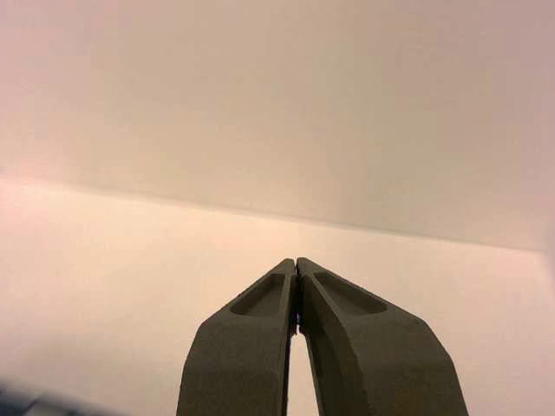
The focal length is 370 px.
Q: how far between the spot at pixel x=83, y=346 and the spot at pixel x=5, y=159
Report lengths in centimeters.
A: 53.3 cm
Q: how far between the spot at pixel x=432, y=307 and the spot at pixel x=411, y=230
Report lengths in centimeters.
A: 15.7 cm
Q: how far between the spot at pixel x=450, y=308 and the spot at pixel x=246, y=276
Report lengths in centimeters.
A: 30.4 cm
Q: quick q: the spot at pixel x=411, y=230 farther from cam than the spot at pixel x=450, y=308?
A: yes
Q: What's the z-distance of the spot at pixel x=83, y=346 from the camera (centimeters)?
A: 48.9 cm
Q: Estimate how far from the lens the spot at pixel x=432, y=307 is. Report lengths in centimeters.
A: 53.1 cm
